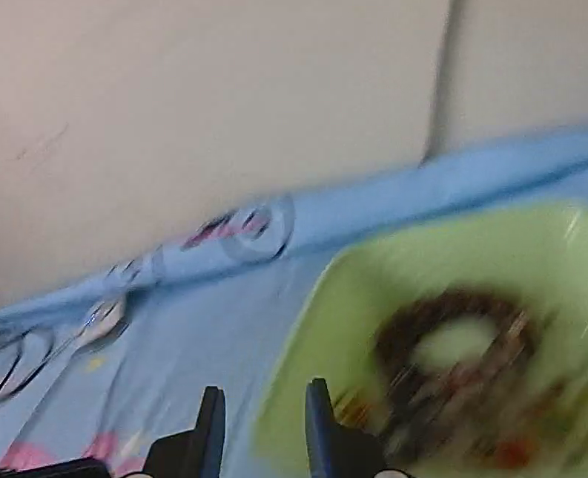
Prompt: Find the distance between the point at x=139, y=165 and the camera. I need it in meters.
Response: Approximately 0.451 m.

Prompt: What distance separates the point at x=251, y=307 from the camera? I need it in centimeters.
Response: Roughly 35.9 cm.

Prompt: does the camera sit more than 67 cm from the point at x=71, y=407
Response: No.

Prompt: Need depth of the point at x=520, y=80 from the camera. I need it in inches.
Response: Approximately 13.3 in.

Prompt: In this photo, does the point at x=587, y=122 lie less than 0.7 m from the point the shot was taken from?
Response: Yes.

